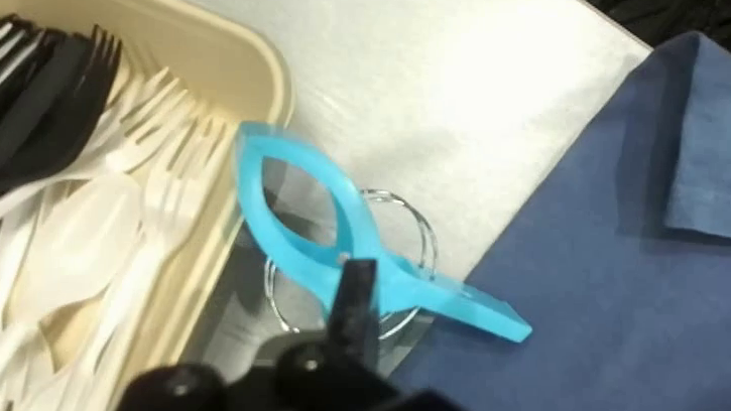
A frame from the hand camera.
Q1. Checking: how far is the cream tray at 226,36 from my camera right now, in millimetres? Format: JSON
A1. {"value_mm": 248}

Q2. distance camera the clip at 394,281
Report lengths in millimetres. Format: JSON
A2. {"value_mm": 235}

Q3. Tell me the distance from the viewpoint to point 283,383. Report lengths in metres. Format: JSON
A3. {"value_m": 0.112}

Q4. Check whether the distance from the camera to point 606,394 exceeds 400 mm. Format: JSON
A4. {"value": false}

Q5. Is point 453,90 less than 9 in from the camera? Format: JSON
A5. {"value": false}

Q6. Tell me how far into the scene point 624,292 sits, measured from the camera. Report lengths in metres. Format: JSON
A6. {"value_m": 0.277}

